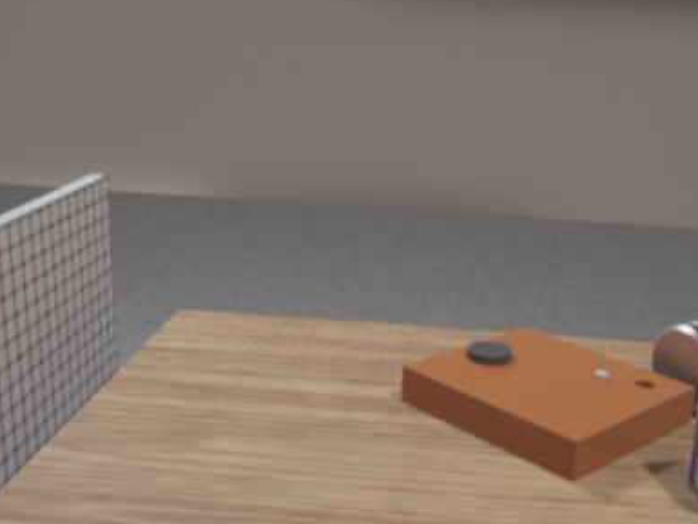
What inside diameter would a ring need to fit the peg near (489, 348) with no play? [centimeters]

4.4

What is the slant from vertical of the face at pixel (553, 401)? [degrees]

90

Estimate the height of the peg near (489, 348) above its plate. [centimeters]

0.9

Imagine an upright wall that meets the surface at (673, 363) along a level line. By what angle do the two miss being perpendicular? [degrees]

90

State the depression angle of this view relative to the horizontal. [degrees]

16

